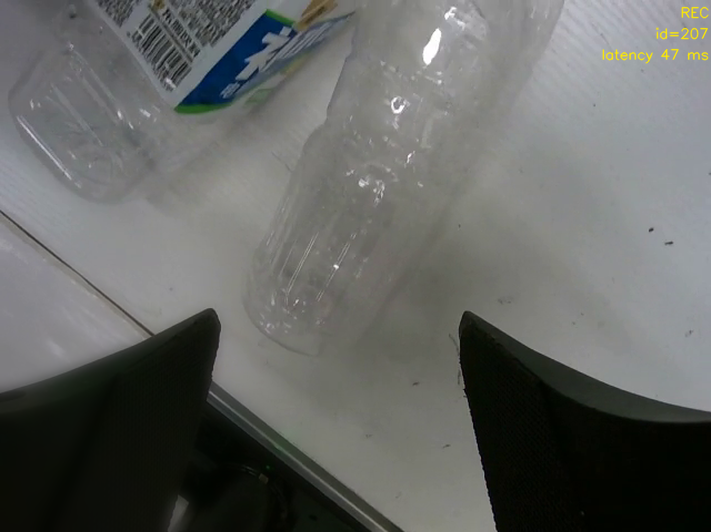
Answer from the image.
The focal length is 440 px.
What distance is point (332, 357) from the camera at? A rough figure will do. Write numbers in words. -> two hundred sixty-nine millimetres
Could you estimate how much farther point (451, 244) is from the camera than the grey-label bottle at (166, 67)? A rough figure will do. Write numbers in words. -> seventy-one millimetres
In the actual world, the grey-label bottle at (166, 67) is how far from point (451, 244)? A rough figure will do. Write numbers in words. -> one hundred forty-seven millimetres
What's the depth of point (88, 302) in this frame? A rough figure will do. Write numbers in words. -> two hundred eighty-nine millimetres
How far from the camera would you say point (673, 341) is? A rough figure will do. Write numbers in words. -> two hundred seventeen millimetres
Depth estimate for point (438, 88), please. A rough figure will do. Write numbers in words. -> one hundred ninety-two millimetres
